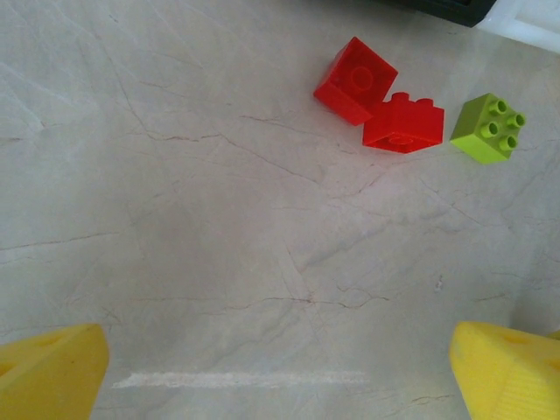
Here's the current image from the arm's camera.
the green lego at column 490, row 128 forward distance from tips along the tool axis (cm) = 14.2
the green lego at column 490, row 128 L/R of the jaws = right
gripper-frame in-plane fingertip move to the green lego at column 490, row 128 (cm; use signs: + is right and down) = [13.2, -2.7]
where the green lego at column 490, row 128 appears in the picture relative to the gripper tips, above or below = above
